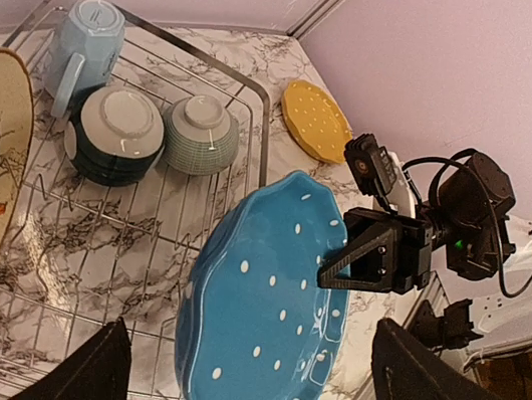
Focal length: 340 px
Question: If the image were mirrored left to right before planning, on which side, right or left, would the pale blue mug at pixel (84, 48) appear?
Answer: right

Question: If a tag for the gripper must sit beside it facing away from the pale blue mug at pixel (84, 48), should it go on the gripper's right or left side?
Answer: right

